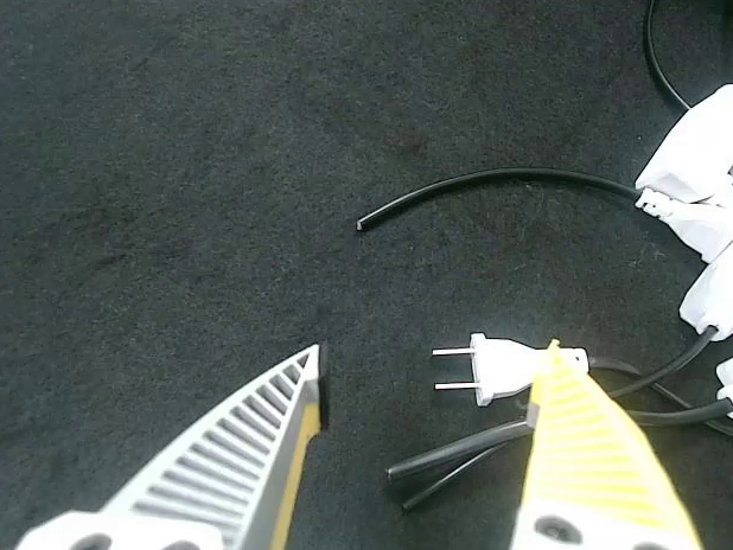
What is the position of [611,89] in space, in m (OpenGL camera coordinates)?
(0.120, 0.091, -0.269)

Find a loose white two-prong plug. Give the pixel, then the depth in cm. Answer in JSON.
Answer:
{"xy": [498, 368], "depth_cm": 18.5}

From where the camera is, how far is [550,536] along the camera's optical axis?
0.07 meters

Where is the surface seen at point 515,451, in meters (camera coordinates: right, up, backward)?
(0.051, -0.060, -0.187)

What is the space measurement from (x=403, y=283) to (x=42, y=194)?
14.2cm

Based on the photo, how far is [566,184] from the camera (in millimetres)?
239

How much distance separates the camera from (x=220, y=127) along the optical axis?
8.98 inches

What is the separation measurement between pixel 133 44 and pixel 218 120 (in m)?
0.06

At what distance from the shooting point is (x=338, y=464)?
0.18 m

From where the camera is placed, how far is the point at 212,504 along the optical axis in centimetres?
8.4

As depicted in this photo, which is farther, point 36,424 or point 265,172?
point 265,172

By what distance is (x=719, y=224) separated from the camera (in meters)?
0.21

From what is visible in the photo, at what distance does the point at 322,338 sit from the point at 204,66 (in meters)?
0.14

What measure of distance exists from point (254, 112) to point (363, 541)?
0.570 ft

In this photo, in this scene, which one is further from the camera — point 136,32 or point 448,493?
point 136,32

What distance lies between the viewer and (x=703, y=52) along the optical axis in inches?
11.46

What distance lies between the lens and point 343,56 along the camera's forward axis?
255mm

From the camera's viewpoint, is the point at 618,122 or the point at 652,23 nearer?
the point at 618,122
